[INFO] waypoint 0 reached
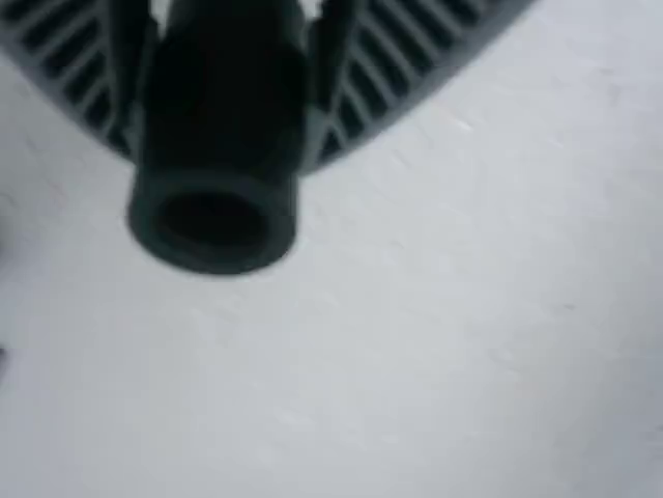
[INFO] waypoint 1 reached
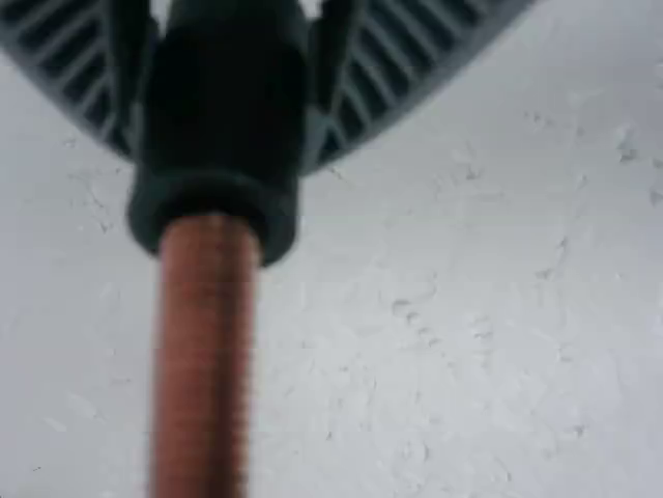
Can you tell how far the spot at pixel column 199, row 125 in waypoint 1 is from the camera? Approximately 57 millimetres.
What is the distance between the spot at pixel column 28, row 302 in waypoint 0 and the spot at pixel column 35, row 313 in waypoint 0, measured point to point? Close to 7 millimetres.
